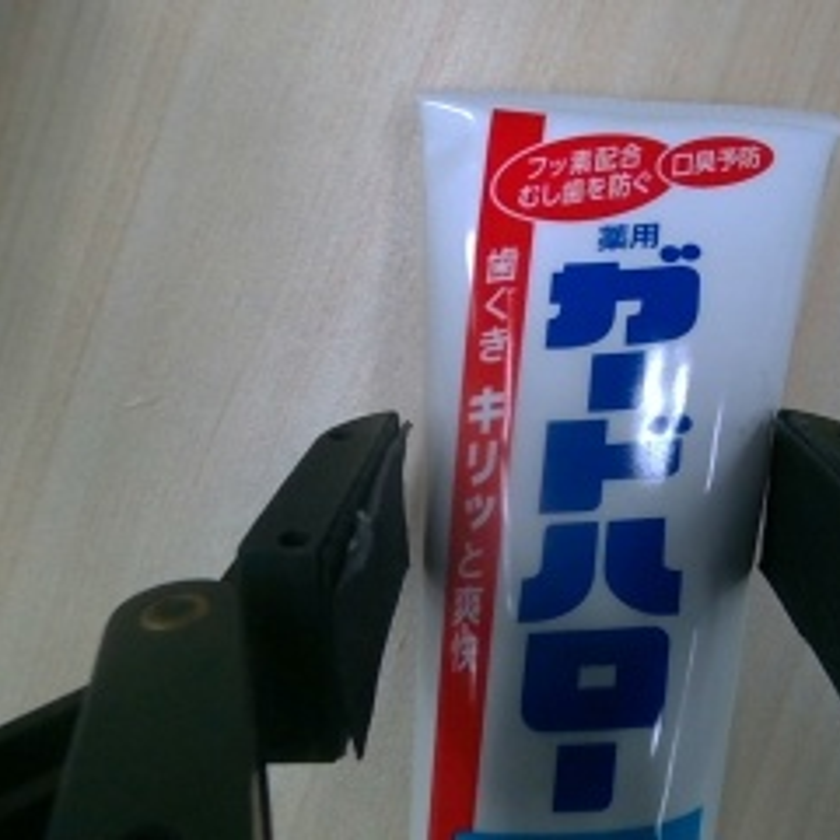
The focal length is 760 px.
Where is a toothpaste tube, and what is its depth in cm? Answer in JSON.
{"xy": [624, 211], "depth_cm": 10.1}
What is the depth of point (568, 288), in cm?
10.0
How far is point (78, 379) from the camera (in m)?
0.12
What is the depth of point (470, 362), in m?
0.10
